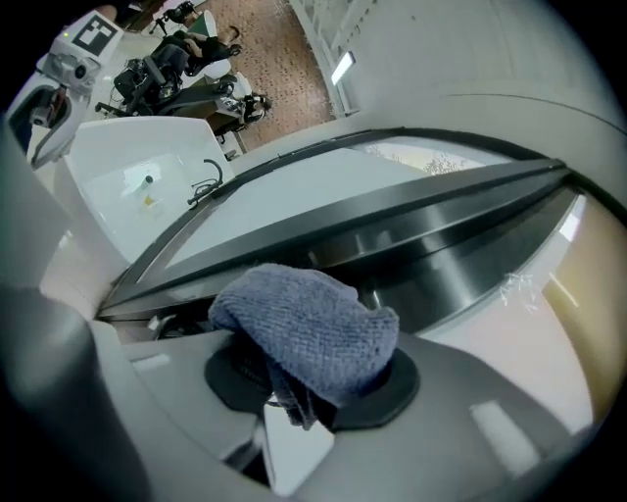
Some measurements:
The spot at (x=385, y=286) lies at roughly 14.0 centimetres from the camera.
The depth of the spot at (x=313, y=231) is 18.2 centimetres.
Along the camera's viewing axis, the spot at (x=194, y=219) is 112.8 centimetres out.
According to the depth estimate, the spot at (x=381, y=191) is 20.5 centimetres from the camera.
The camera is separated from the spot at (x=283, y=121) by 277.5 centimetres.
